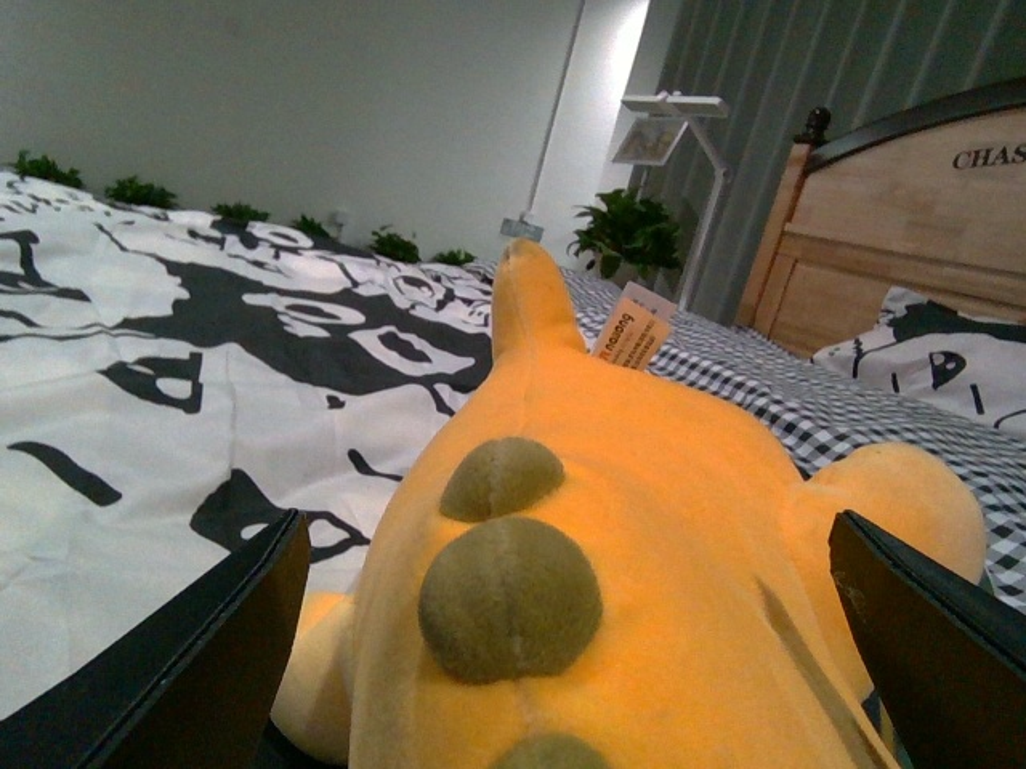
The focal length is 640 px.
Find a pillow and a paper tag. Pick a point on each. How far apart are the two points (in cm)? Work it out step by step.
Pillow: at (945, 361), depth ≈ 109.9 cm
Paper tag: at (632, 327), depth ≈ 23.0 cm
Offset in the image plane ≈ 71.0 cm
Depth offset = 109.9 − 23.0 = 86.9 cm
Total distance = √(offset in the image plane² + depth offset²) = √(71.0² + 86.9²) = 112.2 cm
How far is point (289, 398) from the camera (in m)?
0.392
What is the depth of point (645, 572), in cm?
9.0
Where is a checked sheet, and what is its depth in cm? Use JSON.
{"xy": [754, 385], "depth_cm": 67.7}
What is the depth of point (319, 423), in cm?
36.5
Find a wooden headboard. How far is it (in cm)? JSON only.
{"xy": [898, 209], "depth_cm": 147.2}
